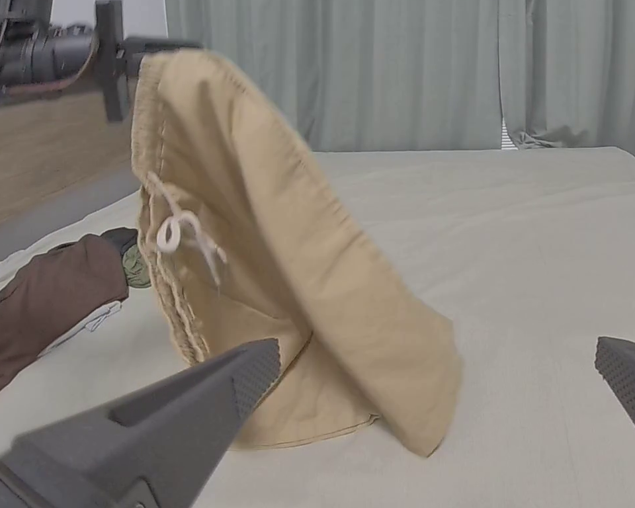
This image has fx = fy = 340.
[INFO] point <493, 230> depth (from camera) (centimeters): 68
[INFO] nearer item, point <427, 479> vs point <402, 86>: point <427, 479>
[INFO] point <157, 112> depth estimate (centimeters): 29
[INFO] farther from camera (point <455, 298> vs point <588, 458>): point <455, 298>
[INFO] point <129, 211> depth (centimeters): 110
